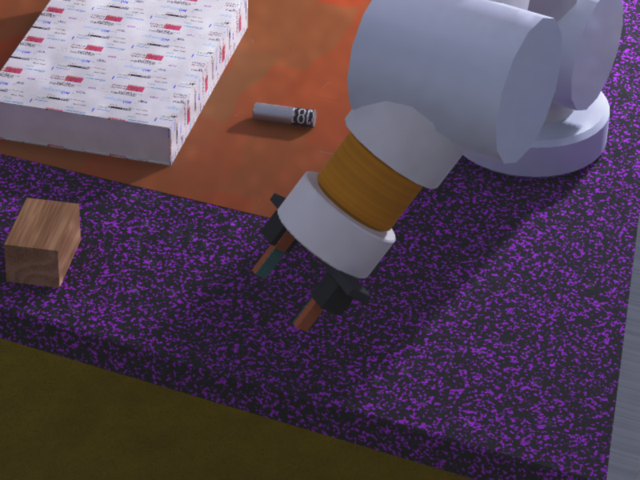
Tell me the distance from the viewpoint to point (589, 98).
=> 1.85 m
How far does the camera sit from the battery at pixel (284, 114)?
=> 1.91 m
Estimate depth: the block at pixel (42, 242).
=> 1.71 m
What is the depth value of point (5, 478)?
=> 2.92 m
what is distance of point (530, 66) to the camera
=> 1.49 m
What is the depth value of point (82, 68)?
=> 1.91 m
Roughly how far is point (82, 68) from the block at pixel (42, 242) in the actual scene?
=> 0.24 m
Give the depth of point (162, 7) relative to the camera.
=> 2.00 m
